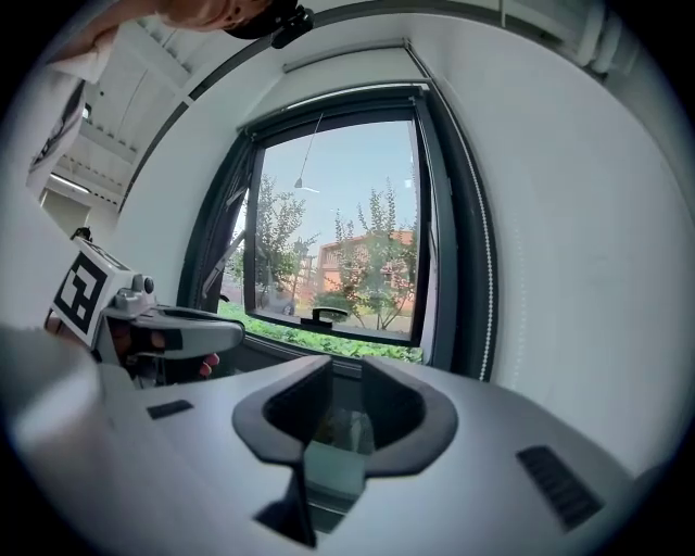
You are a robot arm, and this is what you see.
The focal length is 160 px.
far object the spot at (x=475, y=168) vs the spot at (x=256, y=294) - The spot at (x=256, y=294)
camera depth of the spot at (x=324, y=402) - 0.088 m
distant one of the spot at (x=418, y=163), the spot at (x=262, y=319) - The spot at (x=262, y=319)
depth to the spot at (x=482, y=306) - 0.190 m
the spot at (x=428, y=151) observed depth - 0.295 m
